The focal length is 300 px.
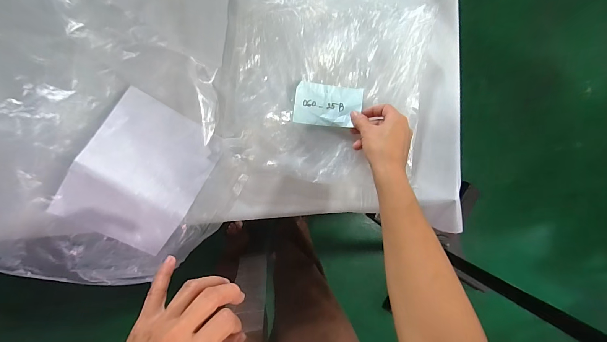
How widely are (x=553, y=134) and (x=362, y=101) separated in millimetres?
1457

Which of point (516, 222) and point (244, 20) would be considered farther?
point (516, 222)

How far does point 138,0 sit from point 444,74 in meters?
0.46

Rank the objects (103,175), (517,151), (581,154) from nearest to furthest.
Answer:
1. (103,175)
2. (581,154)
3. (517,151)

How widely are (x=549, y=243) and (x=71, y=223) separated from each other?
6.031 ft

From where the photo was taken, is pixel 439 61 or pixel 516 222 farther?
pixel 516 222

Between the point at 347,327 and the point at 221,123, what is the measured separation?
468 mm

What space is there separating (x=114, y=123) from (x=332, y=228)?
0.96 metres

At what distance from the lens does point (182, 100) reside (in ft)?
1.37

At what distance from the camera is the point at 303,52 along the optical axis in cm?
43.2

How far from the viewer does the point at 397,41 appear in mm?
436

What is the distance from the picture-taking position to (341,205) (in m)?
0.47

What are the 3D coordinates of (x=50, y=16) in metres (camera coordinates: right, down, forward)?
(-0.301, -0.184, 0.357)

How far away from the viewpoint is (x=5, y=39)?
0.35 m

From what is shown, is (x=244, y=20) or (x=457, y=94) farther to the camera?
(x=457, y=94)

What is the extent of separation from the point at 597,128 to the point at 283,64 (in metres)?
1.69

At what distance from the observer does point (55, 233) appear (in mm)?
401

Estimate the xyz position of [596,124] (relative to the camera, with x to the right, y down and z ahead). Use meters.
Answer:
(1.352, -0.215, 1.389)

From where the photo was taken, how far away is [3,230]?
378 millimetres

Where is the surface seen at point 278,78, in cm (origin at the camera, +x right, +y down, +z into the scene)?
(-3.6, -13.2, 43.3)

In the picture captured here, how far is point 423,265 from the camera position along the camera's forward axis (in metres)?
0.31

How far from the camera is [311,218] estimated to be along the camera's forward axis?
4.031ft

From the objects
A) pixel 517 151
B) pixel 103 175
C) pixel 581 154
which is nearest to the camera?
pixel 103 175
